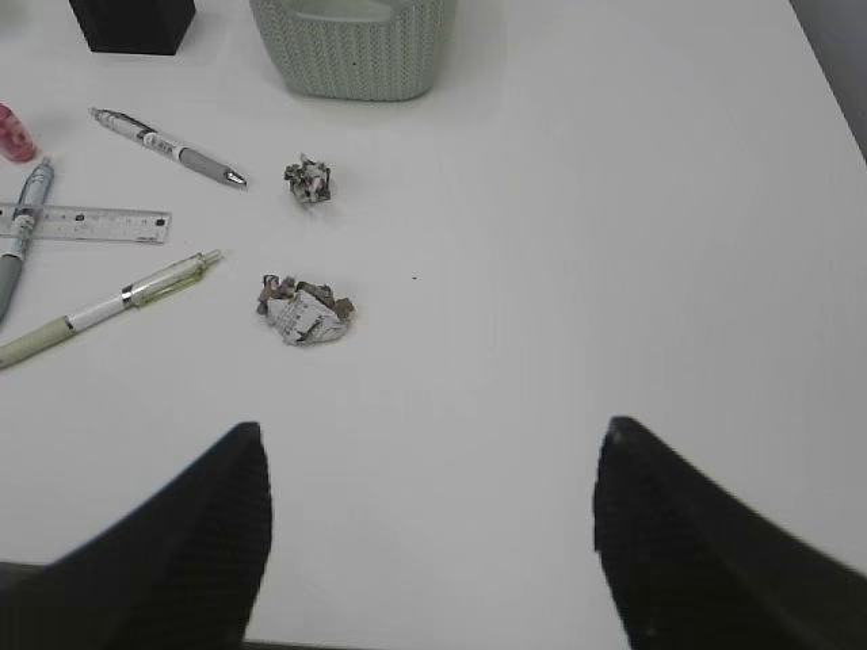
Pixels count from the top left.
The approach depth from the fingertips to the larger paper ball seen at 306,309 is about 25 centimeters.
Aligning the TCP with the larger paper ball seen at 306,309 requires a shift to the left.
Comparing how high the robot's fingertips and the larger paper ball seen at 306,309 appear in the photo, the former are lower.
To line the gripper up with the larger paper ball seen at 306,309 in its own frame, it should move 7 centimeters to the left and 9 centimeters down.
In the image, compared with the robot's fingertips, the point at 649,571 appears lower.
